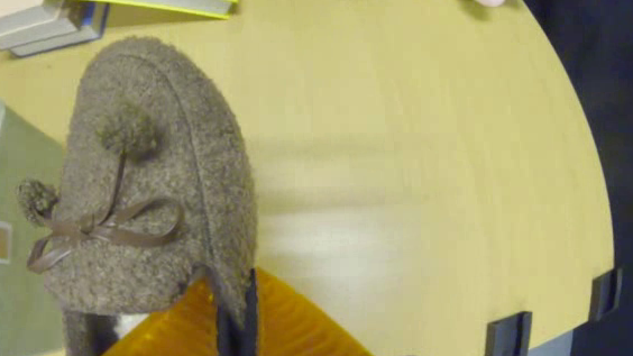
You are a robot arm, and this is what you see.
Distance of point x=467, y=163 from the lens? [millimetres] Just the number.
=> 424
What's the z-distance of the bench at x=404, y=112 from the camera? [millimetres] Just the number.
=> 433
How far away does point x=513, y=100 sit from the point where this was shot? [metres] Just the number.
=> 0.449
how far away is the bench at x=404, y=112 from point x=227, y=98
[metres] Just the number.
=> 0.216
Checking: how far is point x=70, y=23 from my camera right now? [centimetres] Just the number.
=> 36.8
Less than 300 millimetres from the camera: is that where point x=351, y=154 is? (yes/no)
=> no
